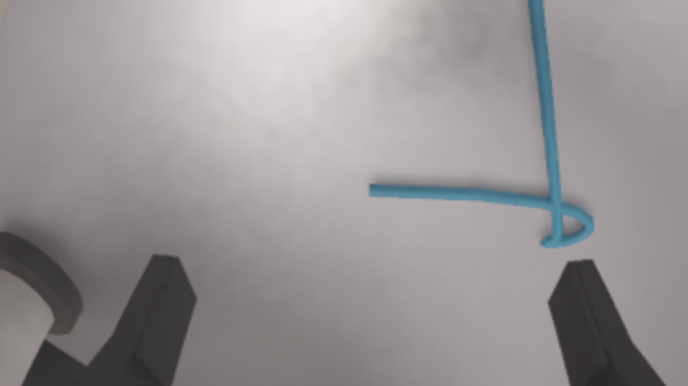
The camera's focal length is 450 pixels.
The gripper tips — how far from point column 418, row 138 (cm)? around 7.9 cm
